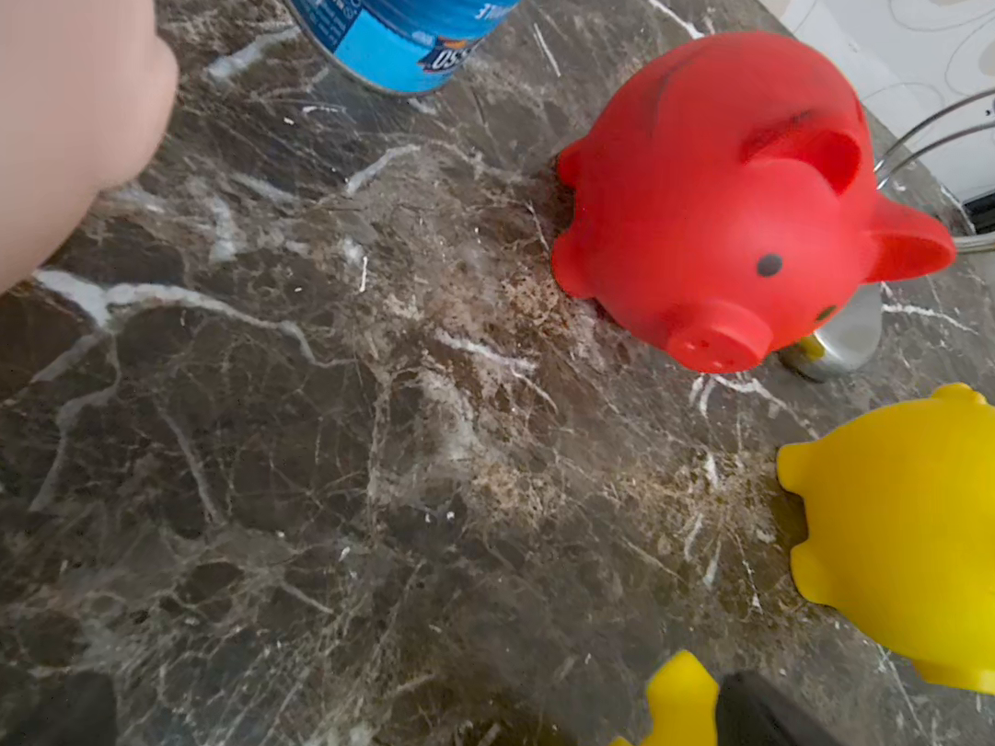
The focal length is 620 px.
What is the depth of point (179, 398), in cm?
16.5
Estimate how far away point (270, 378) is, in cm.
18.0
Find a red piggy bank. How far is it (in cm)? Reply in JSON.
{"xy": [734, 223], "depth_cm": 19.5}
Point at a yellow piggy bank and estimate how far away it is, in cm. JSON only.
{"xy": [948, 552], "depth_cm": 24.9}
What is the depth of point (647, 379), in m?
0.280
